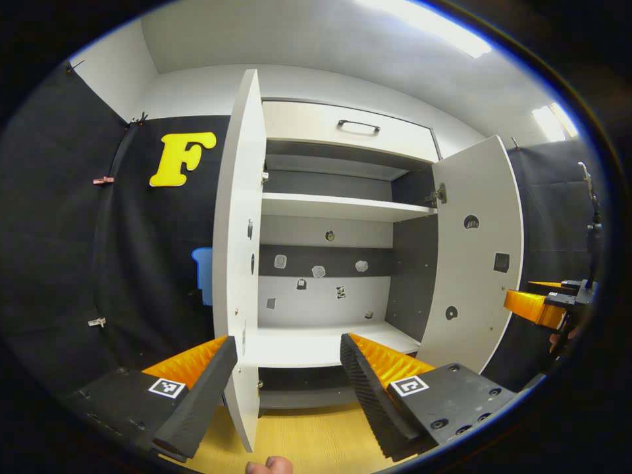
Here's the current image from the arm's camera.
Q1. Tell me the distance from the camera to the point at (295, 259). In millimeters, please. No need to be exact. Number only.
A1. 746

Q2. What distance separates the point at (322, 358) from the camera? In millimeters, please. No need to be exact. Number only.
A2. 452

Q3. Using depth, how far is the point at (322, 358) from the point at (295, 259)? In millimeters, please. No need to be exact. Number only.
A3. 403

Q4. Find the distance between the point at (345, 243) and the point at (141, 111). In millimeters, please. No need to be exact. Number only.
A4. 1387

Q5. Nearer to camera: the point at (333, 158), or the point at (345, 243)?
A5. point at (333, 158)

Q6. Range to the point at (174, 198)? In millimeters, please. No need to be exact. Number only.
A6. 713

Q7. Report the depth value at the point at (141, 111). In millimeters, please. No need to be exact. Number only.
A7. 678

